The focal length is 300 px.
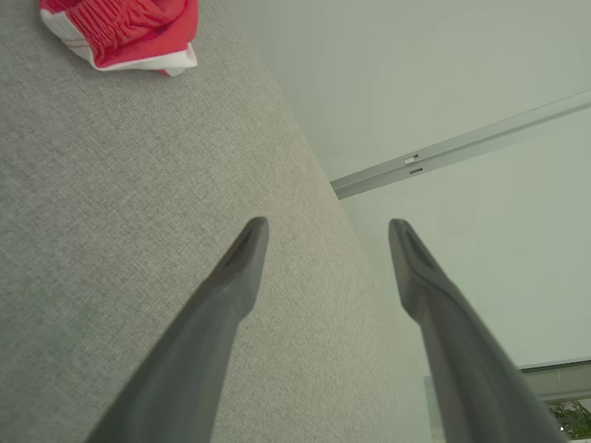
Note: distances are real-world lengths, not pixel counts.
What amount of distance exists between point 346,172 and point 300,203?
491 millimetres

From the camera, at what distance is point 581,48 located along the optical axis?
533mm

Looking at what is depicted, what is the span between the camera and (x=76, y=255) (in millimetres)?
146

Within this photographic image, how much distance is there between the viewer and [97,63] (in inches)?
6.26

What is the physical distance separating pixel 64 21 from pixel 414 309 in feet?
0.649

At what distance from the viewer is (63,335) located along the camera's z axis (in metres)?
0.137

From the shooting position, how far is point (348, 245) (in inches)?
18.61

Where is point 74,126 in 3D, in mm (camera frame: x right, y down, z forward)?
(-113, -49, 156)

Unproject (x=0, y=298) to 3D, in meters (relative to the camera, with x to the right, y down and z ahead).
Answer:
(-0.116, 0.030, 0.122)

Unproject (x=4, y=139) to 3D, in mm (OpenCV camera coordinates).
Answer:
(-125, -35, 131)

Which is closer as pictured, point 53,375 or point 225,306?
point 225,306

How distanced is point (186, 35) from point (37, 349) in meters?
0.189

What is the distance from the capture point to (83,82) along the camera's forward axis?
164mm

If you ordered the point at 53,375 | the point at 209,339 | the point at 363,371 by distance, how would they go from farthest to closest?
the point at 363,371 > the point at 53,375 > the point at 209,339

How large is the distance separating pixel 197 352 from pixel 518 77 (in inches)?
31.55

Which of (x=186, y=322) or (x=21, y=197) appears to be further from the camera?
(x=21, y=197)

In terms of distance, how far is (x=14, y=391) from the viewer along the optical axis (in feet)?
0.396

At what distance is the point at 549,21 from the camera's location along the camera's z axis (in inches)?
20.54

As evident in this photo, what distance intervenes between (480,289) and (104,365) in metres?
1.053

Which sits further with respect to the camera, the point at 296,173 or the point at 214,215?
the point at 296,173

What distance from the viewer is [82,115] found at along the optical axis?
16.1 centimetres

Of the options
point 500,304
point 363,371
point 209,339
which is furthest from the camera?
point 500,304

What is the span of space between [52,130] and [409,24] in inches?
26.11
